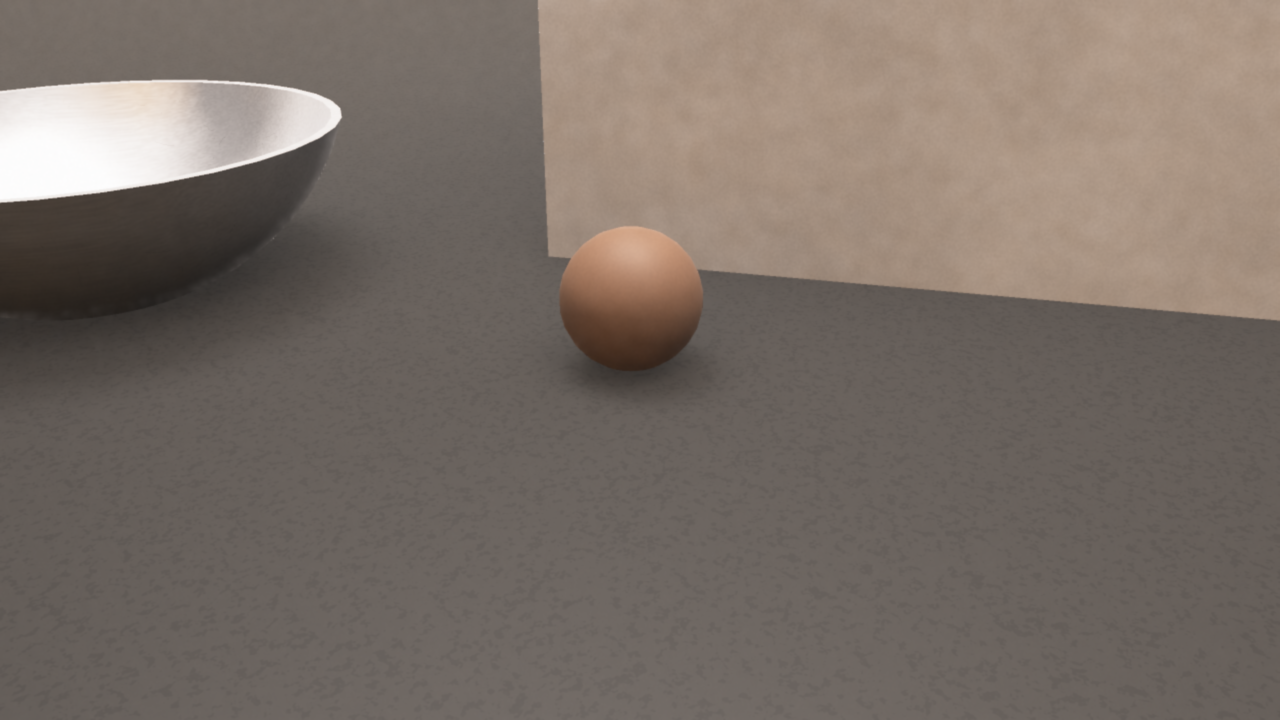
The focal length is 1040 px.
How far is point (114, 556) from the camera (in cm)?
19.8
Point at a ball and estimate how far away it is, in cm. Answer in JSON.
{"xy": [631, 298], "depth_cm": 24.7}
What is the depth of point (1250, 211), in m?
0.289
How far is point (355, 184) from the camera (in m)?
0.430
